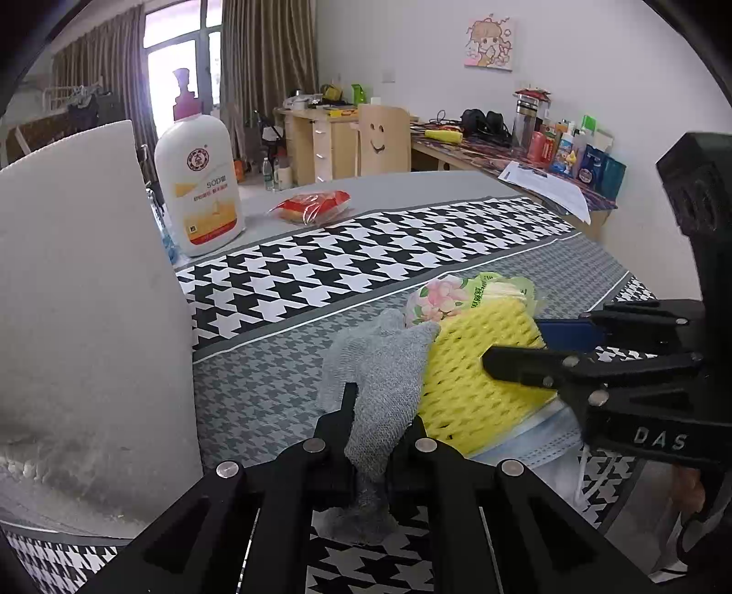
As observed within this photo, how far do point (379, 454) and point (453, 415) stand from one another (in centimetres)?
5.9

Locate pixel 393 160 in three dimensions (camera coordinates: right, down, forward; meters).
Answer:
(0.079, -0.506, 0.800)

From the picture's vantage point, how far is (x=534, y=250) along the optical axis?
0.288 meters

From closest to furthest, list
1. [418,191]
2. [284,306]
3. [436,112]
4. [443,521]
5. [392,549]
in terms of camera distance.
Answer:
[443,521] → [392,549] → [284,306] → [418,191] → [436,112]

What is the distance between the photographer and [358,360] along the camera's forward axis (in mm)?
113

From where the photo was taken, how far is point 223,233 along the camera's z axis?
258 millimetres

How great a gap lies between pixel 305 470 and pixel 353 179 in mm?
422

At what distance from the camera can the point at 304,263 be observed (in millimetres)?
245

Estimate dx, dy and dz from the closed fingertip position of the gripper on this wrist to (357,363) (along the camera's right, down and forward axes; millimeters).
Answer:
(-4, -17, -19)

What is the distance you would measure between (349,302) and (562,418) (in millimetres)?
164

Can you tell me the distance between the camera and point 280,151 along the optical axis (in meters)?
2.270

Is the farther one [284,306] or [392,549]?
[284,306]

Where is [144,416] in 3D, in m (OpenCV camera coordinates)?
(-0.087, 0.038, 0.079)

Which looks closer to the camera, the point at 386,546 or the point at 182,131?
the point at 386,546

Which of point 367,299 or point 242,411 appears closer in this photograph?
point 242,411

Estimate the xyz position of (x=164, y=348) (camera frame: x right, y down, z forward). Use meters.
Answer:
(-0.106, 0.016, 0.118)

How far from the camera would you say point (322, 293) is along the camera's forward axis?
0.720 ft

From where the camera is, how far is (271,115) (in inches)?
96.30

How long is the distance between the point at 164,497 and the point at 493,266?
30.0 cm

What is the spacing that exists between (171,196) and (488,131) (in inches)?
43.77

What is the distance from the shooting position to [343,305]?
0.689ft

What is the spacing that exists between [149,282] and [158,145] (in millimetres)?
164

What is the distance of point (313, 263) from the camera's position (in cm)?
24.6

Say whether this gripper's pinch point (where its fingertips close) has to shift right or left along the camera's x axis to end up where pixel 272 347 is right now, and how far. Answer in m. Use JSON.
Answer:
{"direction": "left", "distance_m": 0.064}

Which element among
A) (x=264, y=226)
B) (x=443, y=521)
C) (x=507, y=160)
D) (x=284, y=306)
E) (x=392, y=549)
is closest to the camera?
(x=443, y=521)

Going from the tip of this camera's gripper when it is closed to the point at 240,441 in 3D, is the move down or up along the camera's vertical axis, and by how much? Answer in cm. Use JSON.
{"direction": "down", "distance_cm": 3.4}

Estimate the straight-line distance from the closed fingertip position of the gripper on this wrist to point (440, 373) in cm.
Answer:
3.7
